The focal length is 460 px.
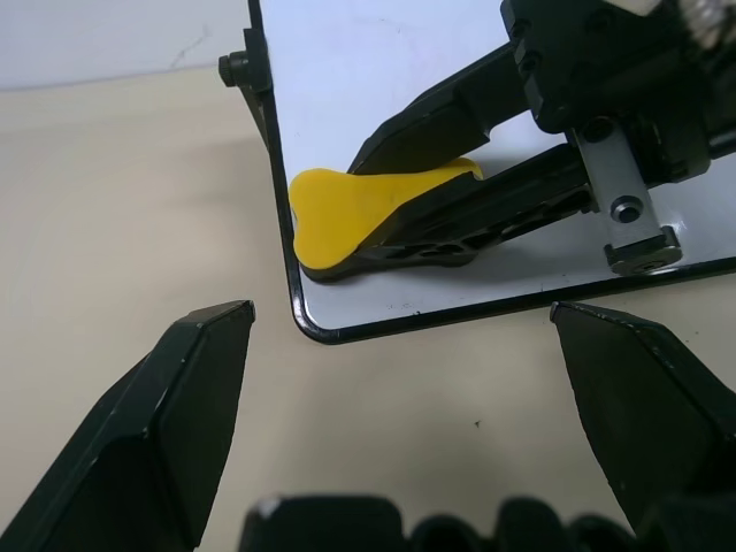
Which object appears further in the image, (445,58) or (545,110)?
(445,58)

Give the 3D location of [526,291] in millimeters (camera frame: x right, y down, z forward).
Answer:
(53, 5, 152)

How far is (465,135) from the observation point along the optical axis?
0.142 metres

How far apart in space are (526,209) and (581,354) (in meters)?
0.039

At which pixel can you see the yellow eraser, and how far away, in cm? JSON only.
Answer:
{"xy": [345, 214], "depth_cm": 14.9}

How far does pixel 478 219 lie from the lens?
0.119 meters

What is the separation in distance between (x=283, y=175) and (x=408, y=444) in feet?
0.355

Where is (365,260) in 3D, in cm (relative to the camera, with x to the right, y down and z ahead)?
(-0.1, -0.6, 14.9)

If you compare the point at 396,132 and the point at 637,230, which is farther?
the point at 396,132

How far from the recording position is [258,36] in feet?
0.626

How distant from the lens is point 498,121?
0.455 ft

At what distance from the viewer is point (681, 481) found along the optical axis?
6.5cm

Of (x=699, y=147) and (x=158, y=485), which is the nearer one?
(x=158, y=485)

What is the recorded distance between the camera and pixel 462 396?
13.8cm

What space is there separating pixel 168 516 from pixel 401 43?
0.189 meters

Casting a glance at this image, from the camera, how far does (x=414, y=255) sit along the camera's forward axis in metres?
0.144

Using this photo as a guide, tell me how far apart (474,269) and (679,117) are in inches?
2.99

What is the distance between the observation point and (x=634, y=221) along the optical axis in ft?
0.308
